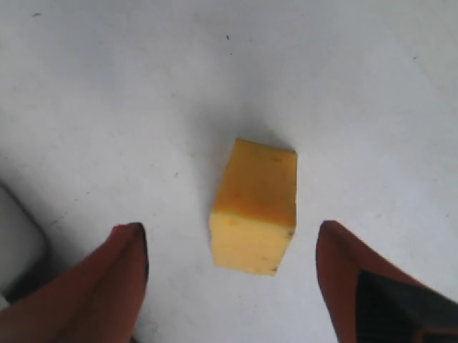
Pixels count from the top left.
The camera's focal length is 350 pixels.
- Gripper pointing at the yellow cheese @ [253, 211] with under 2 centimetres of offset from its axis?
- yes
